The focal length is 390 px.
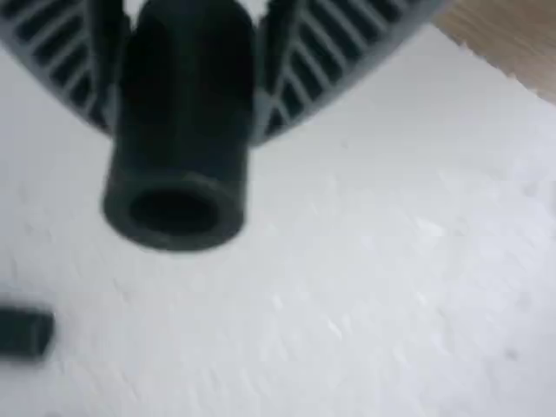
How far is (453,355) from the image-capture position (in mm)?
297

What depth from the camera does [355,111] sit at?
0.275 metres

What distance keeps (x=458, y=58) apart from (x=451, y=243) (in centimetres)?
13.0

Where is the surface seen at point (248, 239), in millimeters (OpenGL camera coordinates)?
(-29, -22, -283)

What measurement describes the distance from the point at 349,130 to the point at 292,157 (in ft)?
0.146

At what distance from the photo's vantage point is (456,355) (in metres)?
0.297

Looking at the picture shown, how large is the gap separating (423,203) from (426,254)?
1.50 inches

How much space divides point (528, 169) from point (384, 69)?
127 millimetres

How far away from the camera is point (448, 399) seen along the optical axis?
30.2cm

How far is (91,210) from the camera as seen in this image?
0.277 metres

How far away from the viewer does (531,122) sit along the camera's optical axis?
0.279m

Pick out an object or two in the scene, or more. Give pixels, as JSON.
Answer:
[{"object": "black sleeve", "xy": [178, 156]}]

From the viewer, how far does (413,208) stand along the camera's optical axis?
0.284 meters

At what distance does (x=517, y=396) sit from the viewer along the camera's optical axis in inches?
11.91

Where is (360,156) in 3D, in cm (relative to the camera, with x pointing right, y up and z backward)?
(5.2, 3.7, -27.9)
